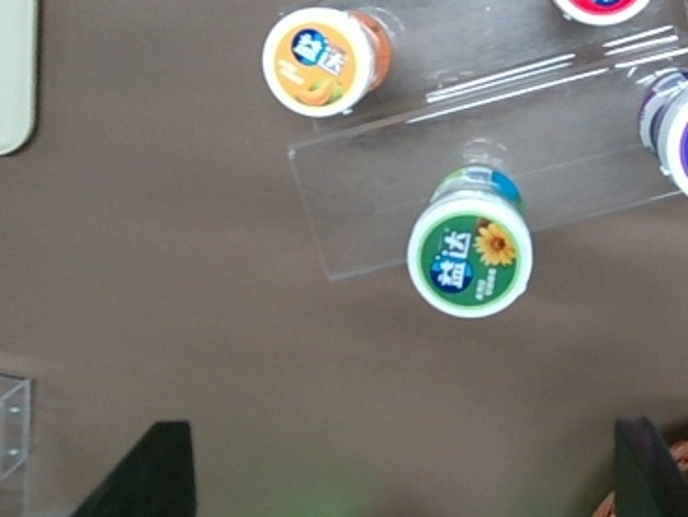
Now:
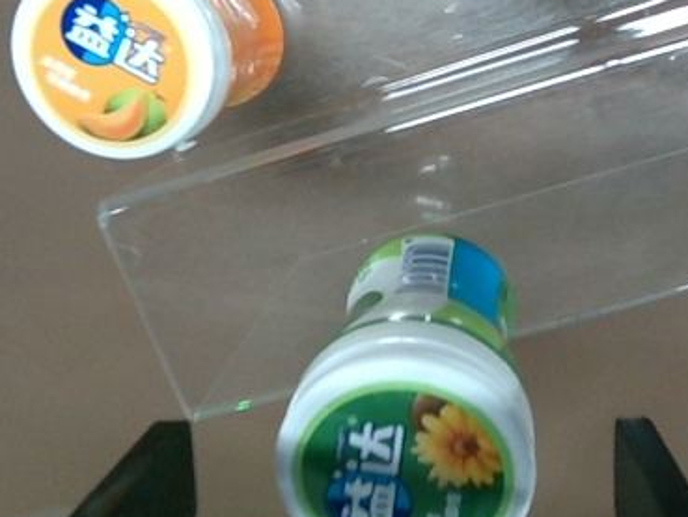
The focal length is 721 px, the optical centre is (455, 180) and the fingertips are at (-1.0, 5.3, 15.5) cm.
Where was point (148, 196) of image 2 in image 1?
[317, 142]
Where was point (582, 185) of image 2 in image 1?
[564, 143]
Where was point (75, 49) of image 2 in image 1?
[297, 56]
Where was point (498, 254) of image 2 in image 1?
[515, 181]
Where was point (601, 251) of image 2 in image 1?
[574, 181]
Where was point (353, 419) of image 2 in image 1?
[447, 229]
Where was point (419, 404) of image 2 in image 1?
[478, 222]
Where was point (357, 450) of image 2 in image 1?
[447, 245]
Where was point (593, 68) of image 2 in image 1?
[572, 77]
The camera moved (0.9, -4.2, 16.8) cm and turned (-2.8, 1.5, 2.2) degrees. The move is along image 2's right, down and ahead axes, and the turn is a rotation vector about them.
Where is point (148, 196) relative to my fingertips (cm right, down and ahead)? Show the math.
In image 1: (317, 142)
Lens distortion: small
With the camera's turn undone = (317, 142) rotated by (2.8, -1.5, -2.2) degrees = (295, 112)
Shift in x = 295 - 148 = 147 px
Pixels from centre = 295 - 455 = -160 px
Depth = (focal length × move right - pixels from centre × move ahead) / shift = (721 × 0.9 - (-160) × 16.8) / 147 = (648.9 - (-2688)) / 147 = 3336.9 / 147 = 22.7 cm
Right of the camera = (x - centre x) × depth / focal length = (148 - 455) × 22.7 / 721 = -9.7 cm
Down from the camera = (y - centre y) × depth / focal length = (196 - 180) × 22.7 / 721 = 0.5 cm
Offset = (right, down, depth) - fingertips = (-9.7, 0.5, 22.7) - (-1.0, 5.3, 15.5) = (-8.7, -4.8, 7.2) cm
Is that point where the fingertips would close? no
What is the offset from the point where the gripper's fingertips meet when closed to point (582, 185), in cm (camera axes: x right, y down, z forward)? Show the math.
In image 1: (564, 143)
Lens distortion: small
With the camera's turn undone = (564, 143) rotated by (2.8, -1.5, -2.2) degrees = (543, 104)
Shift in y = 104 - 185 = -81 px
Pixels from centre = 104 - 180 = -76 px
Depth = (focal length × move down - pixels from centre × move ahead) / shift = (721 × (-4.2) - (-76) × 16.8) / (-81) = (-3028.2 - (-1276.8)) / (-81) = -1751.4 / (-81) = 21.6 cm
Right of the camera = (x - centre x) × depth / focal length = (582 - 455) × 21.6 / 721 = 3.8 cm
Down from the camera = (y - centre y) × depth / focal length = (185 - 180) × 21.6 / 721 = 0.1 cm
Offset = (right, down, depth) - fingertips = (3.8, 0.1, 21.6) - (-1.0, 5.3, 15.5) = (4.8, -5.2, 6.1) cm
Is that point where the fingertips would close? no
